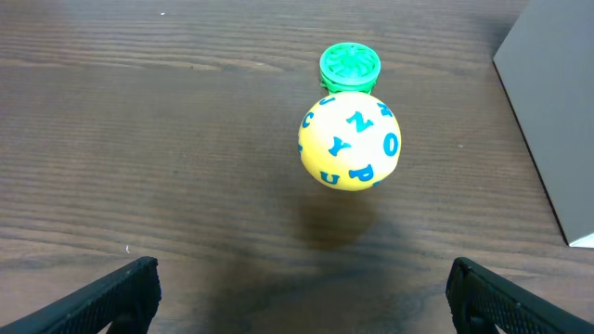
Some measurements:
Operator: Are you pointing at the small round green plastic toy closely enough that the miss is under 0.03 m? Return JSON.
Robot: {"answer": false}
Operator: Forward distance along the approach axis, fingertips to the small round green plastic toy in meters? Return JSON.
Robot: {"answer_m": 0.201}
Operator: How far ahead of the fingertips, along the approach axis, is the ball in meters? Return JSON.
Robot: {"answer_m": 0.089}
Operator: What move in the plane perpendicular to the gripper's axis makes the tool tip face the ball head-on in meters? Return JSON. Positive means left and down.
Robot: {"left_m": -0.028, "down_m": -0.017}
